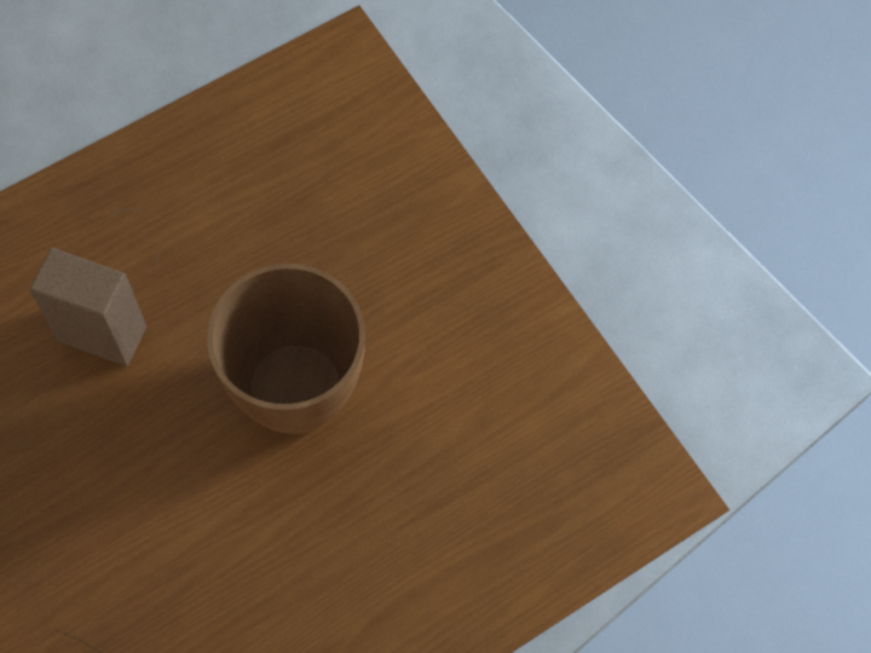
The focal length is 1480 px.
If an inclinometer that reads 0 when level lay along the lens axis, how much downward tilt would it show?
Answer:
68°.
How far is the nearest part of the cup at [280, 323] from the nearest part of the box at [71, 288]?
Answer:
1.7 inches.
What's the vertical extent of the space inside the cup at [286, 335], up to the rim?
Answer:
2.4 inches.
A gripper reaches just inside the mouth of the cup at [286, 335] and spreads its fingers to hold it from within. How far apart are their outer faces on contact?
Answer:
2.4 inches.
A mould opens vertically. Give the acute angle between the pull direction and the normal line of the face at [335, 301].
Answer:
85°.
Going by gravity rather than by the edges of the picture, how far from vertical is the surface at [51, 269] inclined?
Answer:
90°.
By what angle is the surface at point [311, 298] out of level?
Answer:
83°.
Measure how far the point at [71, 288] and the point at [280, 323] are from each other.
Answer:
3.6 inches.
